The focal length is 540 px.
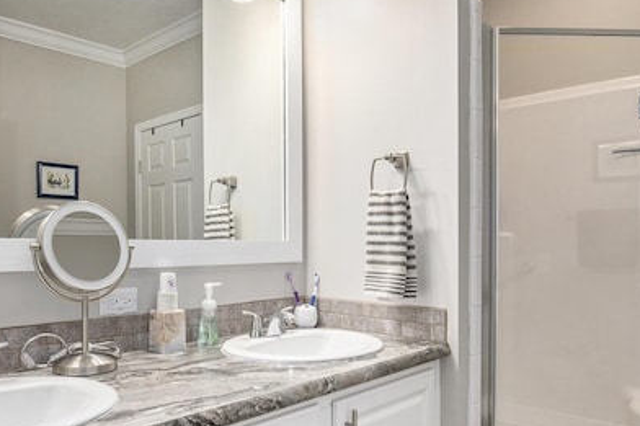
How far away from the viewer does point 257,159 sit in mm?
1957

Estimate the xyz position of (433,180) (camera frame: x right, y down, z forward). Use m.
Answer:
(0.35, -0.10, 1.75)

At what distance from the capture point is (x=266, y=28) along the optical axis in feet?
6.70

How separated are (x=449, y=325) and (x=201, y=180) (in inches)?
35.6

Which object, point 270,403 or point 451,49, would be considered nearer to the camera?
point 270,403

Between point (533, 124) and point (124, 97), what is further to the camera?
point (533, 124)

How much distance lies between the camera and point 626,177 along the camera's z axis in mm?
2236

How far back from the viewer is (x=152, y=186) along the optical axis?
1586 mm

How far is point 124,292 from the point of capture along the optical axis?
1.49m

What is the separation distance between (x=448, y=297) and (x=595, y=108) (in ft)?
3.97

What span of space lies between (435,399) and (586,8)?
2.08 meters

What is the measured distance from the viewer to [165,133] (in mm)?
1650

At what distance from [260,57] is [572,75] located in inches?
50.5

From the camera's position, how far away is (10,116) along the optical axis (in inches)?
50.6

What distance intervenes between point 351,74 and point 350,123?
172 millimetres

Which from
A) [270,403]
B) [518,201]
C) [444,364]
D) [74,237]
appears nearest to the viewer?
[270,403]

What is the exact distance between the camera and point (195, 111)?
1.75 metres

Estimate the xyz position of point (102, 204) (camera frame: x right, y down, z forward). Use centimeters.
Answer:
(-60, -2, 146)

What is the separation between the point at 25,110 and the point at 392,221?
3.50ft

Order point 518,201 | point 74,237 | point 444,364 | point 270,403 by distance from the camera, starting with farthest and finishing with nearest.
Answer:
point 518,201 > point 444,364 > point 74,237 > point 270,403

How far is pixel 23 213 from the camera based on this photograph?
4.22 ft

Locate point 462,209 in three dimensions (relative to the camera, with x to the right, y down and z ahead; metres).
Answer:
(0.43, -0.01, 1.71)
